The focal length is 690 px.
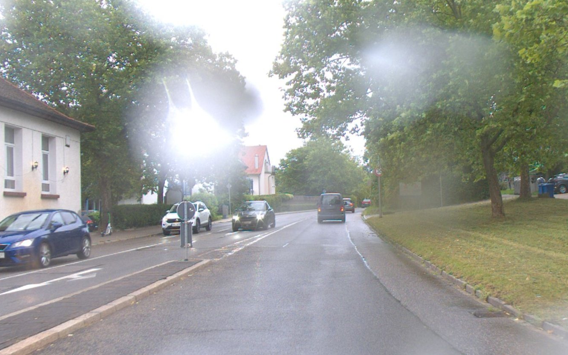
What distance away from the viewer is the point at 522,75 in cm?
1944

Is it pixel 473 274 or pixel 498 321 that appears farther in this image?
pixel 473 274

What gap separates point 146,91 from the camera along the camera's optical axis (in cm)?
3775

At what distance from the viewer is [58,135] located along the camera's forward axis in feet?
101

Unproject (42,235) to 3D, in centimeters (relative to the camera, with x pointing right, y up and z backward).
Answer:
(-619, -143, -1820)

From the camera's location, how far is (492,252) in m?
15.7

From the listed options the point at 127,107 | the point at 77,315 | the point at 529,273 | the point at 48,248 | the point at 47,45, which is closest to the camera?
the point at 77,315

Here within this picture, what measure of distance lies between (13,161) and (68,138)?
4.34 m

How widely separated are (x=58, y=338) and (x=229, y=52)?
32.7 m

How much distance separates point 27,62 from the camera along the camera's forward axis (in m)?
33.7

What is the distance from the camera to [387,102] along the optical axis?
3000 centimetres

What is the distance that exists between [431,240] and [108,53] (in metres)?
20.1

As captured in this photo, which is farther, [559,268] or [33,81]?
[33,81]

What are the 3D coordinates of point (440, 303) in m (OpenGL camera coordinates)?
(2.33, -1.80, -10.15)

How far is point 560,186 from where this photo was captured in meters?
55.5

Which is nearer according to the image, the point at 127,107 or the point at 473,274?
the point at 473,274

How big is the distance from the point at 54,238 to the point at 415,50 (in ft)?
42.0

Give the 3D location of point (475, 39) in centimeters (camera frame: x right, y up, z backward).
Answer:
(554, 383, -1980)

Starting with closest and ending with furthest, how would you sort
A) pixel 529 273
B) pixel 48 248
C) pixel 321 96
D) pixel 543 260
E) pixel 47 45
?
pixel 529 273 < pixel 543 260 < pixel 48 248 < pixel 321 96 < pixel 47 45

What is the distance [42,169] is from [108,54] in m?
7.27

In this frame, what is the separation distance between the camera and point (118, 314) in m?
9.15

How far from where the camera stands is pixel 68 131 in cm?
3201

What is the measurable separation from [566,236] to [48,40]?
24.6m
